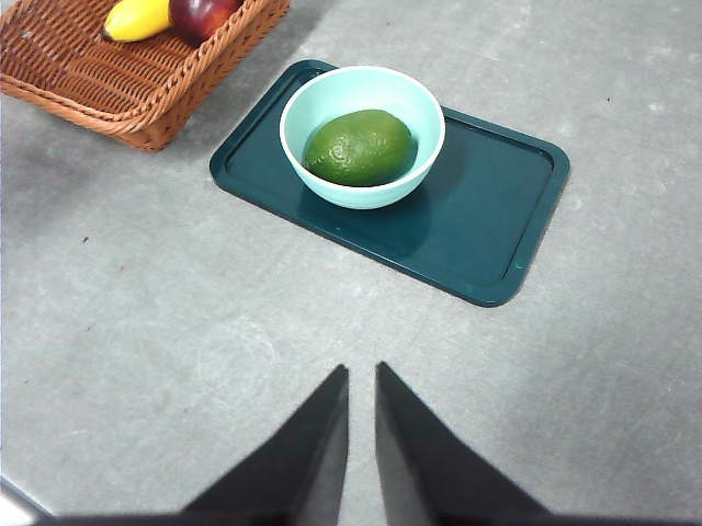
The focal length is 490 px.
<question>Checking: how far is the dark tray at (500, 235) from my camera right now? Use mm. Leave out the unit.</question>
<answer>380</answer>
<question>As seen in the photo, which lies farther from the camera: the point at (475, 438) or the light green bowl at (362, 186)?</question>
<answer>light green bowl at (362, 186)</answer>
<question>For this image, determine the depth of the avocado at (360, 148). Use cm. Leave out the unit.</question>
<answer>35.6</answer>
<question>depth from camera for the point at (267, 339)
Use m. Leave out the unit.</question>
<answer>0.346</answer>
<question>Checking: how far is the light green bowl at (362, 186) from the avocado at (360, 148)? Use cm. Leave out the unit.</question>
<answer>2.8</answer>
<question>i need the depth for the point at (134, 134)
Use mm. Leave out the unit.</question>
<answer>384</answer>
